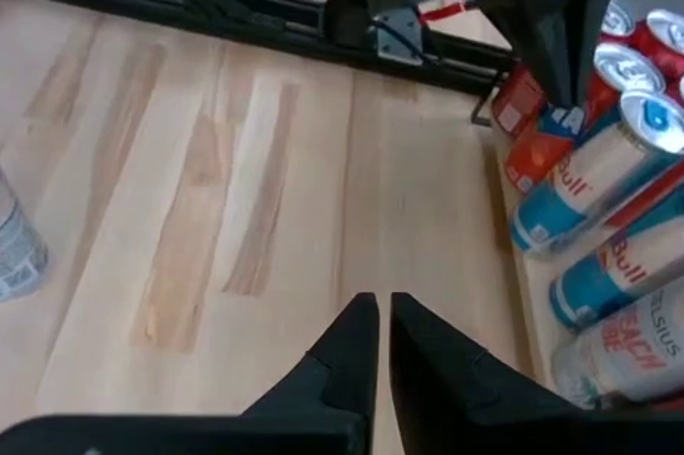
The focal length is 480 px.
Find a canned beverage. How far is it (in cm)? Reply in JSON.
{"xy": [630, 153], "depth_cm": 28.4}
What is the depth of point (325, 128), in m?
0.463
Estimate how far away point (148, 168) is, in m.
0.395
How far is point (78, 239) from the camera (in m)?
0.349
